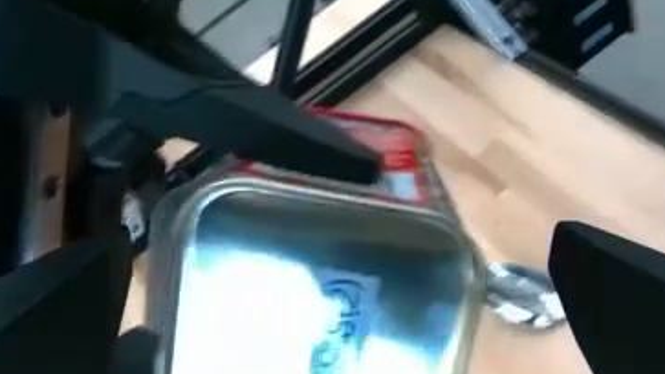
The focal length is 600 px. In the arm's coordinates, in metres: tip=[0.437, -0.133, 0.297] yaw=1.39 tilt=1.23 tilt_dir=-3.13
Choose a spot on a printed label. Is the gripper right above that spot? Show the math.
Printed label: at (348, 286)
Going straight down, the gripper lands at: (342, 246)
Gap right in the picture ≈ 0.004 m
Gap up in the picture ≈ -0.014 m
Picture right, in the arm's axes = (cos(yaw), sin(yaw)) = (cos(1.39), sin(1.39)) = (0.180, 0.984)
Picture up, in the arm's axes = (-sin(yaw), cos(yaw)) = (-0.984, 0.180)
Move = gap right × picture right + gap up × picture up = 0.004 × (0.180, 0.984) + (-0.014) × (-0.984, 0.180) = (0.014, 0.001) m
Target = tip + move = (0.437, -0.133) + (0.014, 0.001) = (0.451, -0.132) m
Length of the move = √(0.014² + 0.001²) = 0.014 m
Lined up (within 0.02 m)? 0.014 < 0.02, so yes
